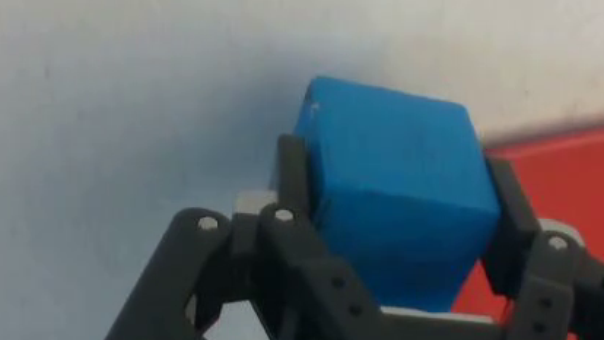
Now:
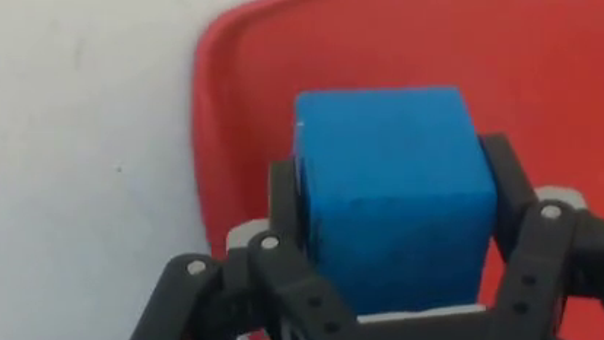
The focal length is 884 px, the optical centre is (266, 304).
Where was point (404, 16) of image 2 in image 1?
out of view
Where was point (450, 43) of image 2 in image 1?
out of view
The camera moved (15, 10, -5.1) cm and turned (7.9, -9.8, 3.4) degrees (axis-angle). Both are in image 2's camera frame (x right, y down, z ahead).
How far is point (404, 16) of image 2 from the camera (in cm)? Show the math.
Same point in image 1: out of view, so can't triangulate
Estimated depth ≈ 36.7 cm
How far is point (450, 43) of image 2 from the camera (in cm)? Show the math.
Same point in image 1: out of view, so can't triangulate
Estimated depth ≈ 37.3 cm
